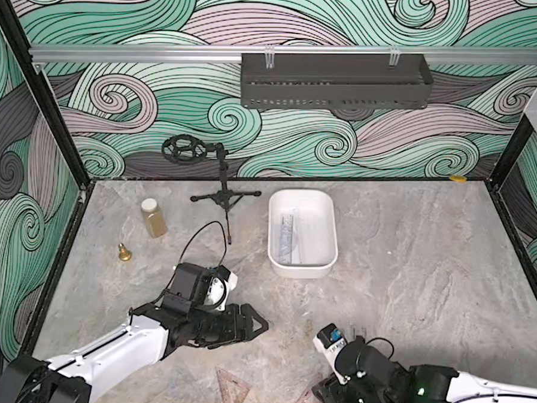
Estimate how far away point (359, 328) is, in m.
0.948
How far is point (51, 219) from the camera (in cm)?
111.7
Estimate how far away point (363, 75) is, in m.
0.973
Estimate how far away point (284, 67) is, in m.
0.974
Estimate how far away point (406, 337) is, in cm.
93.3
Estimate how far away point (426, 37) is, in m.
0.962
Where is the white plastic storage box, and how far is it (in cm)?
(303, 223), 113.6 cm
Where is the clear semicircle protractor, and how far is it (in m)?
(287, 236), 1.107 m
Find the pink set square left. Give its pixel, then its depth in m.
(234, 392), 0.856 m
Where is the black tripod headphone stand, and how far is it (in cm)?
(185, 149), 95.5 cm
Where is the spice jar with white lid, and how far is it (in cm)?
(156, 227), 108.7 cm
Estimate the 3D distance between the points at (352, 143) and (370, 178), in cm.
13.2
